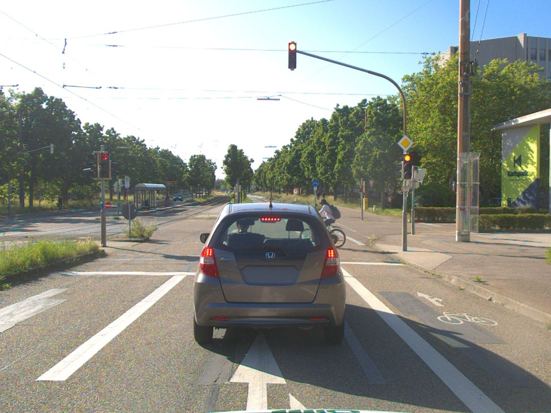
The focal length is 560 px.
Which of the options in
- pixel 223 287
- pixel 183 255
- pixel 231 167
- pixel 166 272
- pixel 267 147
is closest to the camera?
pixel 223 287

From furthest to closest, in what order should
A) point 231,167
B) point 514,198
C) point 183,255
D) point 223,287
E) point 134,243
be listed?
point 231,167
point 514,198
point 134,243
point 183,255
point 223,287

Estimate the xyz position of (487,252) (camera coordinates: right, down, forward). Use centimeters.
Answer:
(668, 137, 1738)

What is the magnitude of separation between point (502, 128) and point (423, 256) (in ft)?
133

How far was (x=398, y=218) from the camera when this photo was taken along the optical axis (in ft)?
153

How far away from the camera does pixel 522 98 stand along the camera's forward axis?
50230 millimetres

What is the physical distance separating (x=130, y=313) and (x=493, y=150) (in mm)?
54536

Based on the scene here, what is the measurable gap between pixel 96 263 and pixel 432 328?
988cm

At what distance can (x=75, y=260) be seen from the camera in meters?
13.7

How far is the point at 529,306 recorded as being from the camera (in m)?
8.30

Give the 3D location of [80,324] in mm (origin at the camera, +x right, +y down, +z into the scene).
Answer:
(-2486, 1429, 7139)

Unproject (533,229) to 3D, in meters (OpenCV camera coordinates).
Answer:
(14.84, 1.23, 31.70)

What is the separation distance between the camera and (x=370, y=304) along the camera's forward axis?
28.8 feet

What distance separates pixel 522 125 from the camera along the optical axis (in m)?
49.8

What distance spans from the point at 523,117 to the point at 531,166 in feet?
14.7

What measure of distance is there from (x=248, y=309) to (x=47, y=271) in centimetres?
799

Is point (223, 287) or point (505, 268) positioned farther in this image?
point (505, 268)

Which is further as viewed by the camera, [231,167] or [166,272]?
[231,167]

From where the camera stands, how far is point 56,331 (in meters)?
6.72

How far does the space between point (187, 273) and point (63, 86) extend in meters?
12.3

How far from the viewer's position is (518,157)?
5044 centimetres

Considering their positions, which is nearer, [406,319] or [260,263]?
[260,263]

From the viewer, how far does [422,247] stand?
19.7 metres
